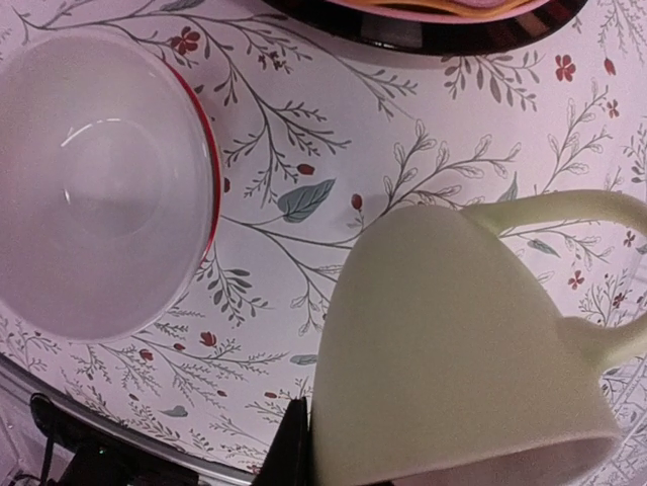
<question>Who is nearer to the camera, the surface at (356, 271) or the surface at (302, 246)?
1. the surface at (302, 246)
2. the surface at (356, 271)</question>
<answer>2. the surface at (356, 271)</answer>
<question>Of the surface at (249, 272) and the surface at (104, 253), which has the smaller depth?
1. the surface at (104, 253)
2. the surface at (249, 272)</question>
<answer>1. the surface at (104, 253)</answer>
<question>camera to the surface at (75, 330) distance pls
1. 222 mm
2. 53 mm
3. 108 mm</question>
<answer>3. 108 mm</answer>
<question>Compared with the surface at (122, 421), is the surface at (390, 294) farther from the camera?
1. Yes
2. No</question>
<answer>2. No</answer>
